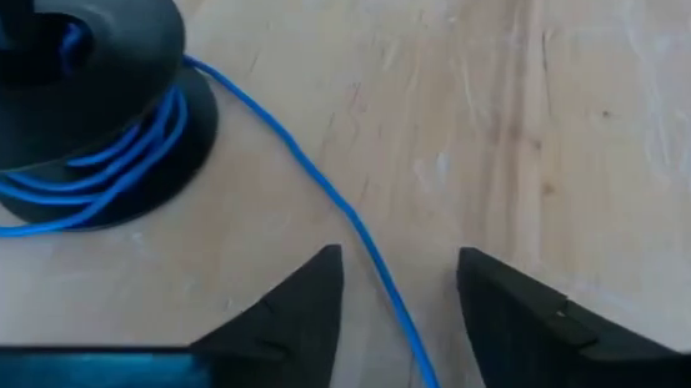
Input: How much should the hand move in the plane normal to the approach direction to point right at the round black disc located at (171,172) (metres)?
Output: 0.064 to the left, 0.022 up
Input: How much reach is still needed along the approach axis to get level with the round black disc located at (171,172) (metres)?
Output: 0.013
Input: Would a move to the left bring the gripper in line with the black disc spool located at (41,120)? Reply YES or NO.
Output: YES
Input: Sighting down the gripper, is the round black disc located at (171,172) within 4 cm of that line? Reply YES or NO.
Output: NO
